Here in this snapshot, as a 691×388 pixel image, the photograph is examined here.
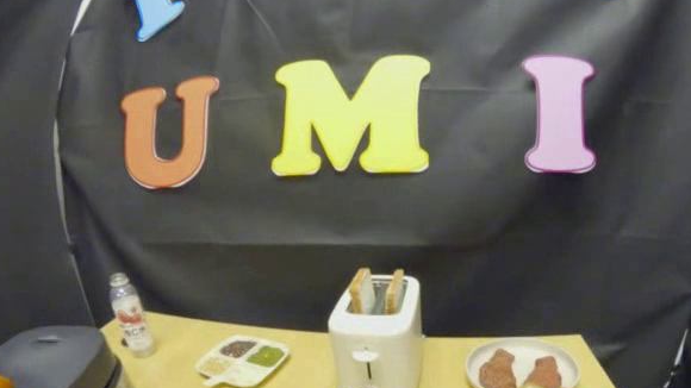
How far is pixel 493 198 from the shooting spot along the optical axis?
0.80 metres

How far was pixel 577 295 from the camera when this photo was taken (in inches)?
29.88

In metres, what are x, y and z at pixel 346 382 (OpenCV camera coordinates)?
(-0.014, 0.316, 0.515)

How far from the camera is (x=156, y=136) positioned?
944mm

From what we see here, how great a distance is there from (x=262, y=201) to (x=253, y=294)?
0.26 m

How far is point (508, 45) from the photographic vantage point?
31.35 inches

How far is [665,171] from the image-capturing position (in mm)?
691

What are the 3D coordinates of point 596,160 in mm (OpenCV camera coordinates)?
(563, -109, 745)

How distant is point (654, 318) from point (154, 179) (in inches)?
55.16

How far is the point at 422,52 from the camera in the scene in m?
0.84

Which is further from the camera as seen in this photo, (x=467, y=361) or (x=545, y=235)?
(x=545, y=235)

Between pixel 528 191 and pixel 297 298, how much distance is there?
0.61 meters

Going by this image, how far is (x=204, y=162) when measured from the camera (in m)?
0.93

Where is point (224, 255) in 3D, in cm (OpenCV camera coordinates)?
(-31.0, 16.0, 92.4)

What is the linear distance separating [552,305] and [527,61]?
0.67m

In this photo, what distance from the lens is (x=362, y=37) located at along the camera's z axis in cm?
86.5

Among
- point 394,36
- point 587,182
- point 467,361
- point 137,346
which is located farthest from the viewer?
point 394,36

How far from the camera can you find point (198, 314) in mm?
947

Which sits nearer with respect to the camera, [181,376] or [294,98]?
[181,376]

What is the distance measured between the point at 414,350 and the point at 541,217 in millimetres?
474

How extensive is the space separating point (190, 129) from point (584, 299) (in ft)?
3.61

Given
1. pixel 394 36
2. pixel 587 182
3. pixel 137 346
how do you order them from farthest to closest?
pixel 394 36
pixel 587 182
pixel 137 346

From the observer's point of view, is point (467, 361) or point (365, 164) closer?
point (467, 361)
